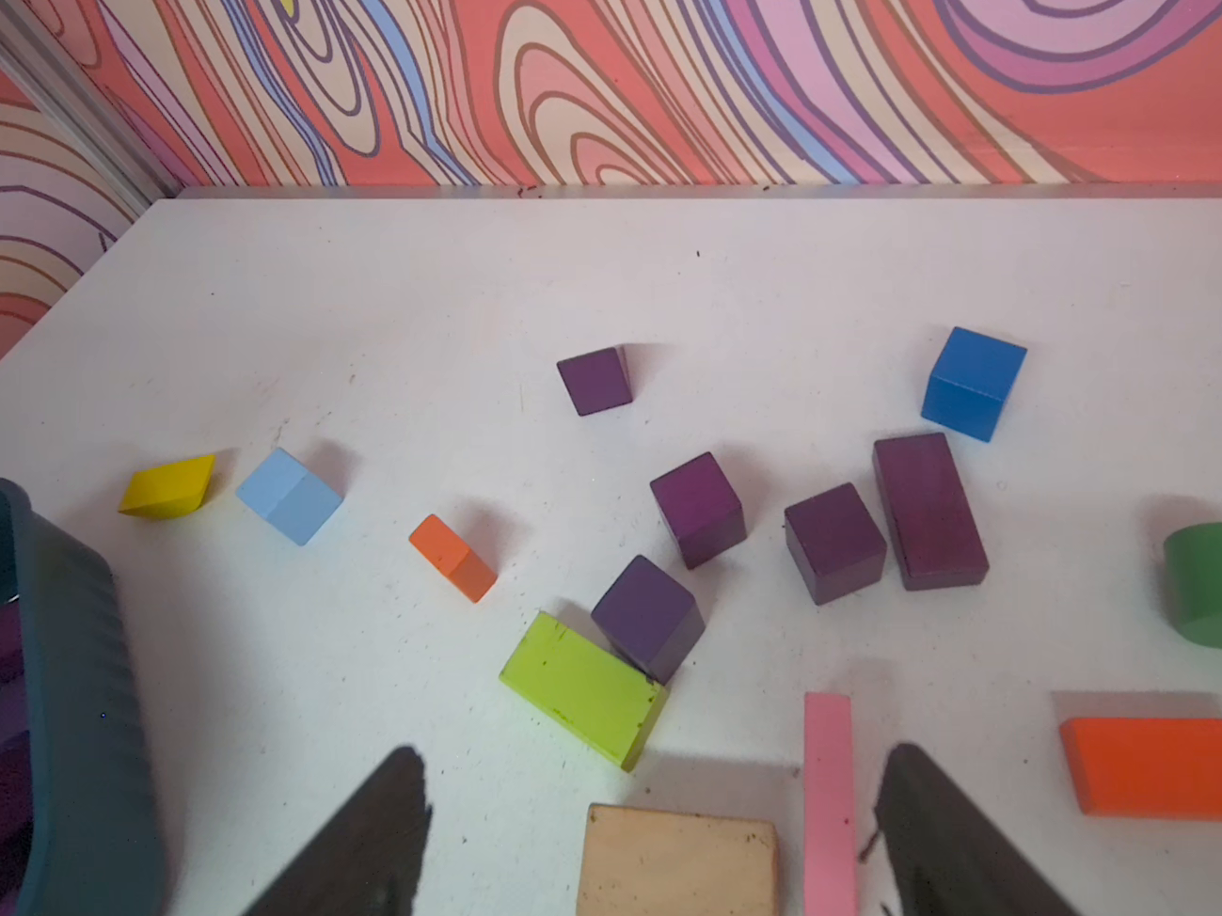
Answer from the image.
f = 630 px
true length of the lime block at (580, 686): 6.0 cm
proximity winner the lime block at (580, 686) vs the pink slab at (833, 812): the pink slab
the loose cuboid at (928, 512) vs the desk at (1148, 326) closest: the loose cuboid
